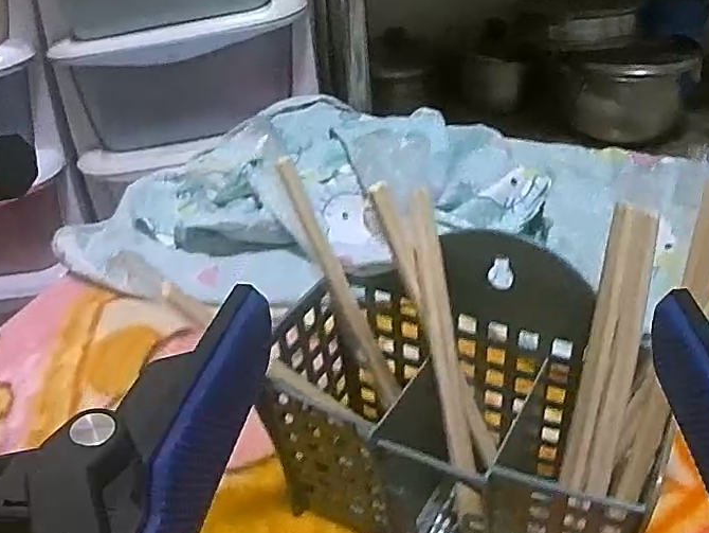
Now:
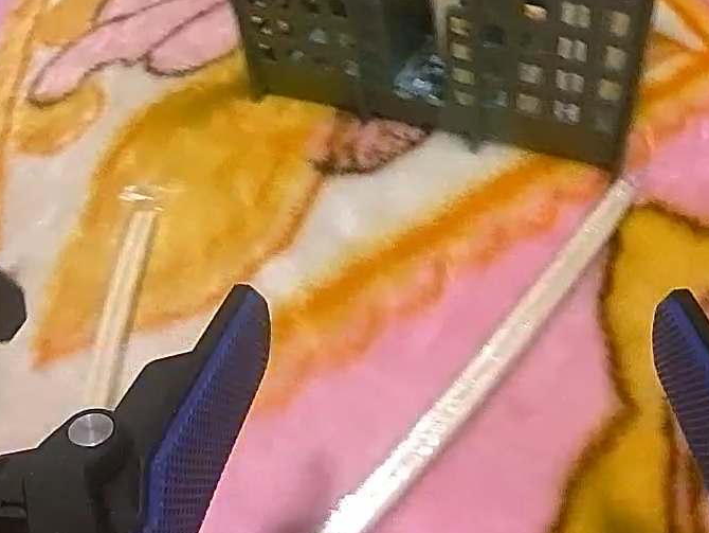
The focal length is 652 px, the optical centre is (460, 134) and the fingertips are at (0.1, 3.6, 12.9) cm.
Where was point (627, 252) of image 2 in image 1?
out of view
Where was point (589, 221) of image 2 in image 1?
out of view
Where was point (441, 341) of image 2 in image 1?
out of view
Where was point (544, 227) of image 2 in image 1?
out of view
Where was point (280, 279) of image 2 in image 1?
out of view
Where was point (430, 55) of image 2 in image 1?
[449, 502]
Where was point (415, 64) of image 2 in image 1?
[436, 508]
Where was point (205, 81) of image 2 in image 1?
[250, 483]
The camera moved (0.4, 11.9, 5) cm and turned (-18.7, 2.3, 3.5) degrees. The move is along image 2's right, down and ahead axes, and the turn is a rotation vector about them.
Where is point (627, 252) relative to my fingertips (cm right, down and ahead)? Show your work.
In image 1: out of view, so can't triangulate
Depth ≈ 22.3 cm
Right of the camera ≈ 5.9 cm
Down from the camera ≈ 4.2 cm
Offset = (right, down, depth) − fingertips = (5.9, 4.2, 22.3) − (0.1, 3.6, 12.9) = (5.8, 0.6, 9.4) cm
Between the fingers? no
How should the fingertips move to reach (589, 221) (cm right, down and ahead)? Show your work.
In image 1: out of view, so can't triangulate
Depth ≈ 23.0 cm
Right of the camera ≈ 4.7 cm
Down from the camera ≈ 3.1 cm
Offset = (right, down, depth) − fingertips = (4.7, 3.1, 23.0) − (0.1, 3.6, 12.9) = (4.6, -0.5, 10.1) cm
Between the fingers? no
